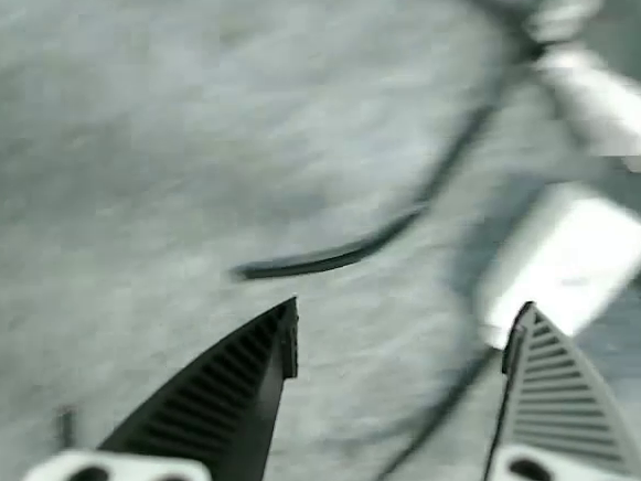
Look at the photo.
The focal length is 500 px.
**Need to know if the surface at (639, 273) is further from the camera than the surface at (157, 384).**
no

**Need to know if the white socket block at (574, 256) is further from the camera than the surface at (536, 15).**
yes

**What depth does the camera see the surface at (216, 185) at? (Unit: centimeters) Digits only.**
16.8

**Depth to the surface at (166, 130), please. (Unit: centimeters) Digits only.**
16.2

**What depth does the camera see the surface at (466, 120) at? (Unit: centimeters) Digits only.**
15.6

